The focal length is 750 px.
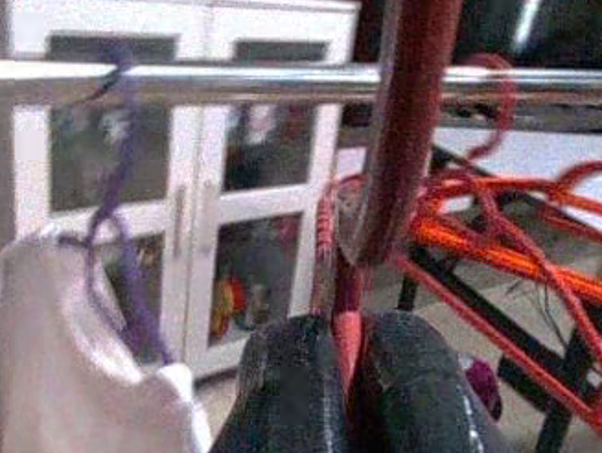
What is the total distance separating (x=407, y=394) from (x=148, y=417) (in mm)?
304

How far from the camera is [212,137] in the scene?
129.9 cm

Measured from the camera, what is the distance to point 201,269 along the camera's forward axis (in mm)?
1386

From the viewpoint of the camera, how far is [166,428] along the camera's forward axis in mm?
348

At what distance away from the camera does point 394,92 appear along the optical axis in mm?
66

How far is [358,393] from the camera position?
0.082 meters

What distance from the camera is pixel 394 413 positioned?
0.072 m

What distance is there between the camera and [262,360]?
8.1 centimetres

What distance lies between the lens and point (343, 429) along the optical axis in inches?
2.80

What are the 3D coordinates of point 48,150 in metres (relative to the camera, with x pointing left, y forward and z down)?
(0.392, 1.170, -0.118)

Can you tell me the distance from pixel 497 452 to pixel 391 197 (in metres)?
0.025

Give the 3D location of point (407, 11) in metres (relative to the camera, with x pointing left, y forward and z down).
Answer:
(-0.009, 0.063, -0.018)

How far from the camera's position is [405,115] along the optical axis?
0.220 feet

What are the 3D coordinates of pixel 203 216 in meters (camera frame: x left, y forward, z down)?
(0.174, 1.344, -0.016)
